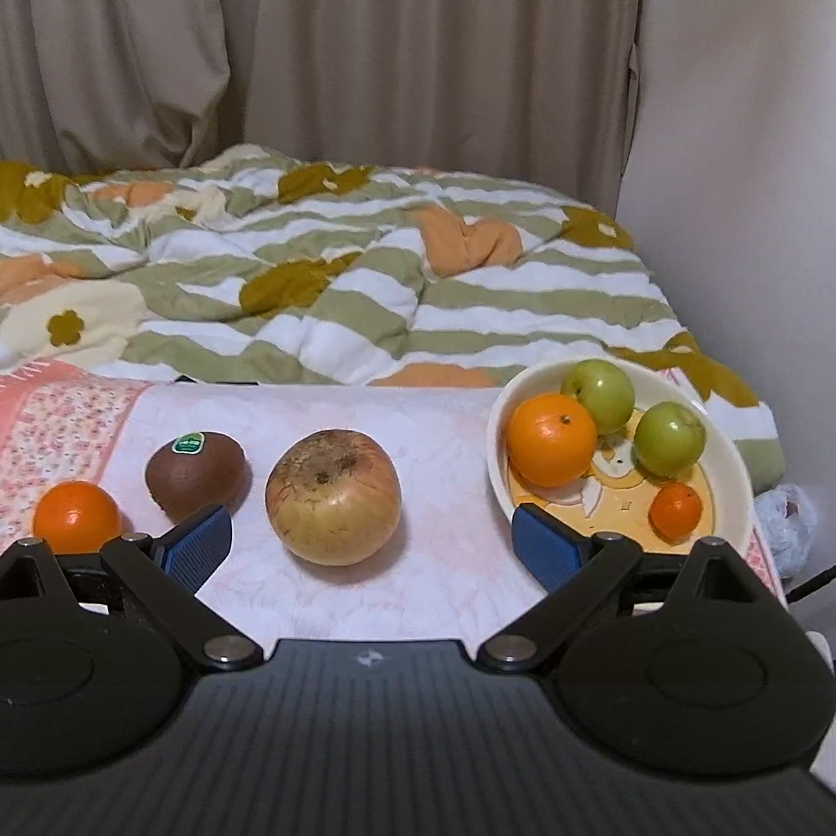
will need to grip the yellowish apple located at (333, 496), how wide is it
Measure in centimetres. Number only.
6.9
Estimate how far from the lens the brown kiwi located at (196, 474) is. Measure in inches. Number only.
10.2
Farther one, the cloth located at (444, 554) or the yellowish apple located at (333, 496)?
cloth
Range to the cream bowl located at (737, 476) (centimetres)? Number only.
26.5
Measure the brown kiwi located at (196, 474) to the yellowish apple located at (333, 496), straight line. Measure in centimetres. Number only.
8.8
